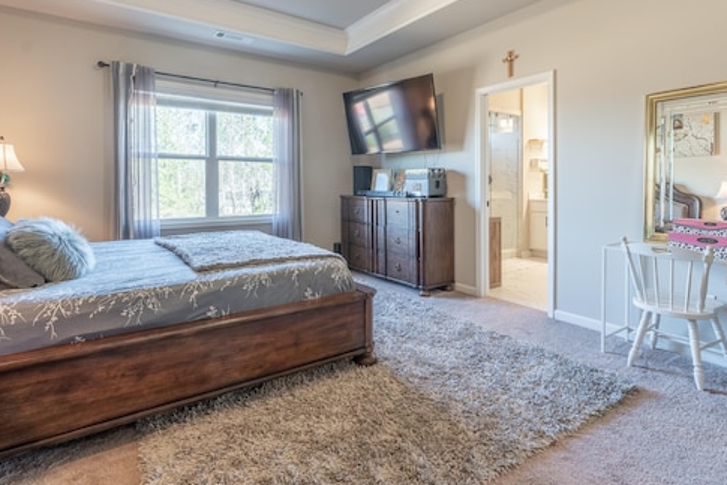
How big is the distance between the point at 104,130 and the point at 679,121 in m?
4.68

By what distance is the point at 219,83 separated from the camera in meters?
4.43

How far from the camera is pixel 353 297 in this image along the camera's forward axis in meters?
2.47

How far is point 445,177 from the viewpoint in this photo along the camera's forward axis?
14.3 feet

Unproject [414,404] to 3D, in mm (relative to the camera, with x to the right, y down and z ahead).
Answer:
(252, 784, 2081)

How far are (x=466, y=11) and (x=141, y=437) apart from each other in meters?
3.71

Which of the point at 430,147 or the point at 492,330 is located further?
the point at 430,147

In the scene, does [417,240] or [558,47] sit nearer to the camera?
[558,47]

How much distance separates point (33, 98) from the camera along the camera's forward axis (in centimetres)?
366

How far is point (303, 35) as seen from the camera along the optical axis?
4290 millimetres

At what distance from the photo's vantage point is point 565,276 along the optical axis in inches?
132

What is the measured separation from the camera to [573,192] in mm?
3219

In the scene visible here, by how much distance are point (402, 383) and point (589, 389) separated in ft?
3.21

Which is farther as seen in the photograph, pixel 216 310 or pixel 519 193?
pixel 519 193

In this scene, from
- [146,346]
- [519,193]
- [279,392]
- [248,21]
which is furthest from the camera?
[519,193]

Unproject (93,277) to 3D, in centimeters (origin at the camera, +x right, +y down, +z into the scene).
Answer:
(-130, 16, 208)

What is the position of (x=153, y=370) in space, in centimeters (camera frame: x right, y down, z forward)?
(-91, 55, 190)

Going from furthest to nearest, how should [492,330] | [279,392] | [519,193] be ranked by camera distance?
[519,193], [492,330], [279,392]

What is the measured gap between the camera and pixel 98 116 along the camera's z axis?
3.93m

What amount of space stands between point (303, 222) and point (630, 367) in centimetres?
363

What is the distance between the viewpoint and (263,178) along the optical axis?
4920mm

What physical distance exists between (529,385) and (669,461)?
0.69 metres

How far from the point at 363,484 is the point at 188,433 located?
0.83 metres
